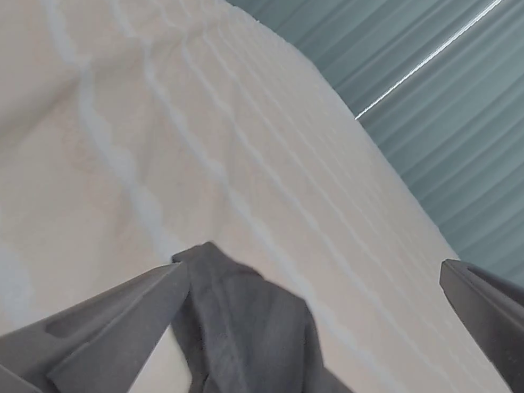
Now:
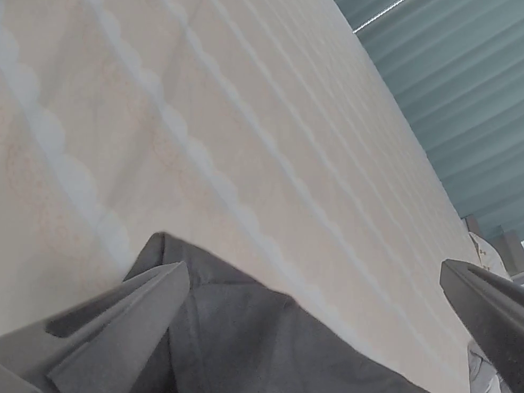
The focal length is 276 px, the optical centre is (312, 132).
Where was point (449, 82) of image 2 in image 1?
[450, 156]
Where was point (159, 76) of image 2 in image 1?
[222, 164]
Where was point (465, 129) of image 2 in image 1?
[472, 199]
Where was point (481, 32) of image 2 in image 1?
[473, 104]
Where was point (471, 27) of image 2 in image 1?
[463, 102]
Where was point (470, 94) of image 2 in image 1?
[472, 165]
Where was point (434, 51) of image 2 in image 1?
[432, 129]
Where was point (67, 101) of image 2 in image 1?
[157, 181]
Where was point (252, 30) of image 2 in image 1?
[281, 124]
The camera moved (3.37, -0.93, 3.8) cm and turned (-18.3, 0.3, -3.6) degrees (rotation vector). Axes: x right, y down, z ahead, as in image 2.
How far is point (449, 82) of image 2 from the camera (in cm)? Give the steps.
In image 1: (450, 156)
Lens distortion: too large to triangulate
Estimated depth ≈ 134.6 cm
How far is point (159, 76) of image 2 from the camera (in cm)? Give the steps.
In image 1: (222, 164)
Lens distortion: too large to triangulate
Estimated depth ≈ 17.7 cm
